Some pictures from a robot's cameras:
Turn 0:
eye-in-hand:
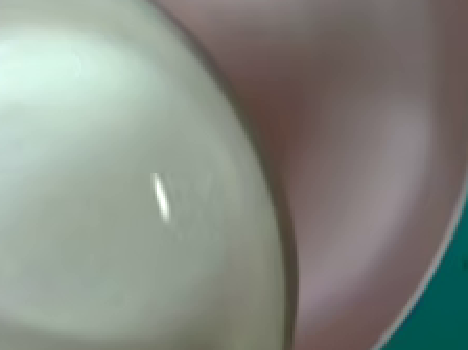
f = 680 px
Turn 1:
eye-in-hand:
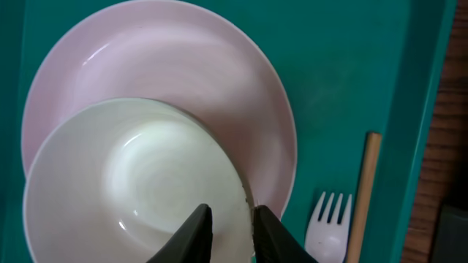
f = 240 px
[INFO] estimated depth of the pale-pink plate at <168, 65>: 6.4 inches
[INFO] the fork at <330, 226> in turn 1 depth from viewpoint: 5.8 inches
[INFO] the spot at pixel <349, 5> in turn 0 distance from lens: 5.9 inches
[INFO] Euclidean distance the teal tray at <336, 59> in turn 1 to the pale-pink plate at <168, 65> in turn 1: 4.3 inches
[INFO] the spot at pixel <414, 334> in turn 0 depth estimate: 6.5 inches
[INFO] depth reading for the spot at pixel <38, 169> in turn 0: 6.2 inches
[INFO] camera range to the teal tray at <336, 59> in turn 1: 5.8 inches
